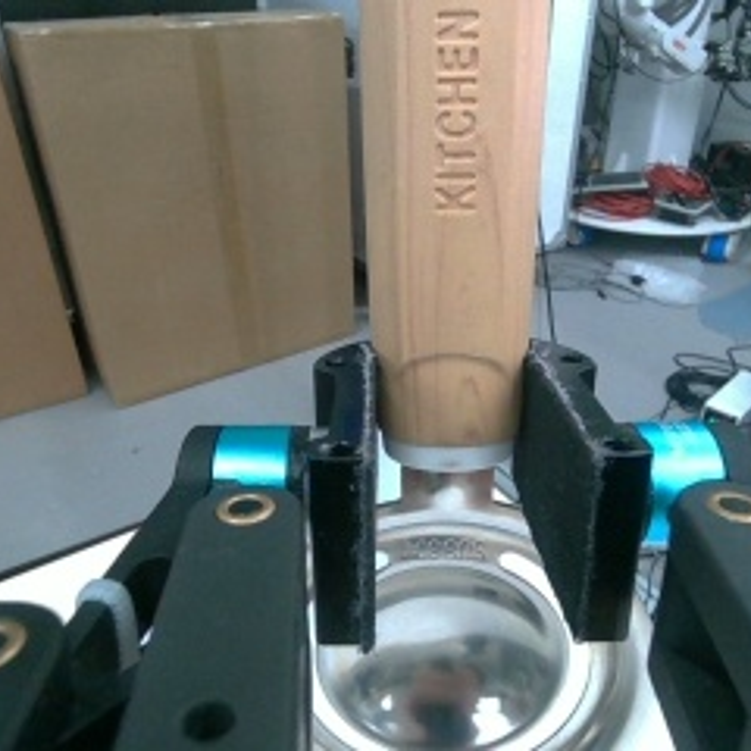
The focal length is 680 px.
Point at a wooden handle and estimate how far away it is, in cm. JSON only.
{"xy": [455, 54], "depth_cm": 8.9}
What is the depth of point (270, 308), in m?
1.89
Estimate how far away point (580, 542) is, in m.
0.08
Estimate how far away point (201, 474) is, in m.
0.08
